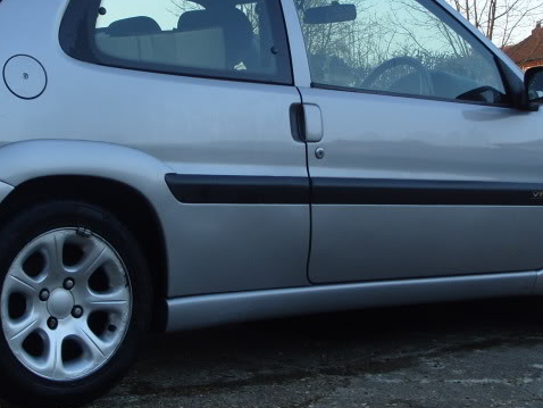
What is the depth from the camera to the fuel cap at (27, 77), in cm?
290.2
